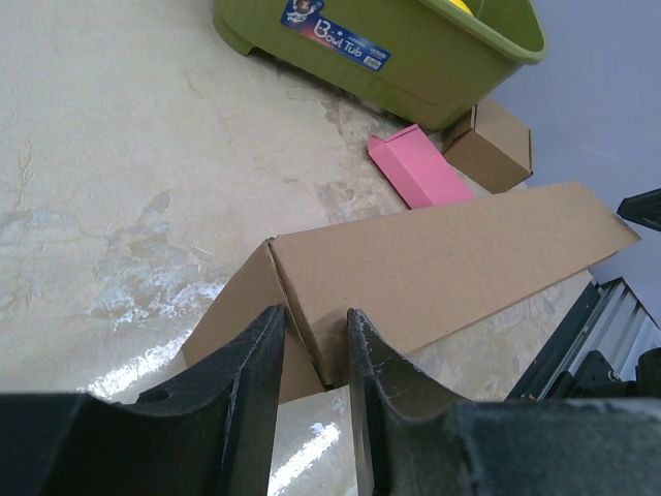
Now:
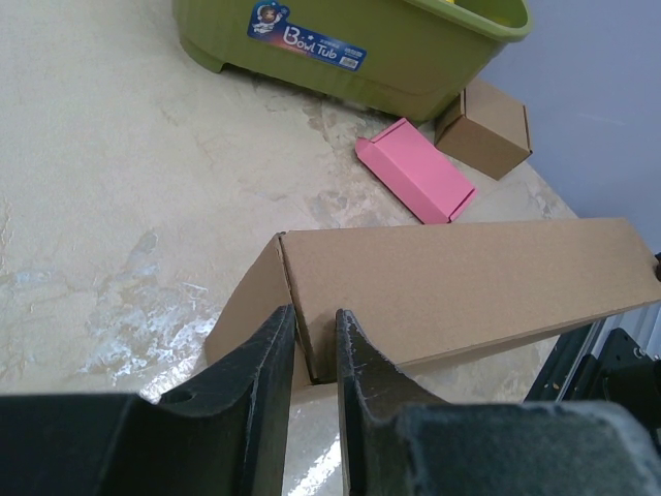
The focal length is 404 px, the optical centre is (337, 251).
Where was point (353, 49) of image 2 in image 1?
[378, 50]
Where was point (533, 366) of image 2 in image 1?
[513, 374]
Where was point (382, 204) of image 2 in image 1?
[387, 201]
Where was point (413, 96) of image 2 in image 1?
[428, 104]
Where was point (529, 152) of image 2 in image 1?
[530, 173]
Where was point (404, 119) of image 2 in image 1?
[416, 125]
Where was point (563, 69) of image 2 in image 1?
[569, 101]
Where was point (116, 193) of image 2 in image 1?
[136, 152]
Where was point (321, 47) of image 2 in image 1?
[348, 43]
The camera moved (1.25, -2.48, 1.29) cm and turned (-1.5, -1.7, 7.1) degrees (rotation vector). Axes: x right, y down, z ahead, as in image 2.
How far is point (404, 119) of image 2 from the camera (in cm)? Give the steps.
Match in image 1: (416, 125)
Lens distortion: small
Corrected for the turn = (416, 125) rotated by (1.5, 1.7, -7.1) degrees = (412, 103)
Disparity in y = 103 − 119 = -16 px
Pixels from centre = 103 − 251 = -148 px
Depth = (focal length × move down − pixels from centre × move ahead) / disparity = (404 × (-2.48) − (-148) × 1.29) / (-16) = (-1001.92 − (-190.92)) / (-16) = -811 / (-16) = 50.7 cm
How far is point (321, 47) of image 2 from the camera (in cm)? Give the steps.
Match in image 1: (348, 43)
Lens distortion: small
Corrected for the turn = (348, 43) rotated by (1.5, 1.7, -7.1) degrees = (333, 29)
Disparity in y = 29 − 47 = -18 px
Pixels from centre = 29 − 251 = -222 px
Depth = (focal length × move down − pixels from centre × move ahead) / disparity = (404 × (-2.48) − (-222) × 1.29) / (-18) = (-1001.92 − (-286.38)) / (-18) = -715.54 / (-18) = 39.8 cm
